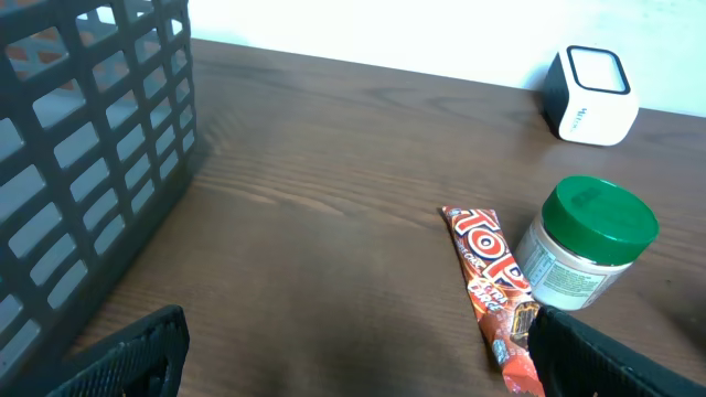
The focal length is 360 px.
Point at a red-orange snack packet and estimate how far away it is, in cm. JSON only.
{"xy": [505, 308], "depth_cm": 24.5}
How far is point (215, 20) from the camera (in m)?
0.56
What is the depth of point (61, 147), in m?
0.16
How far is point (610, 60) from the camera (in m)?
0.46
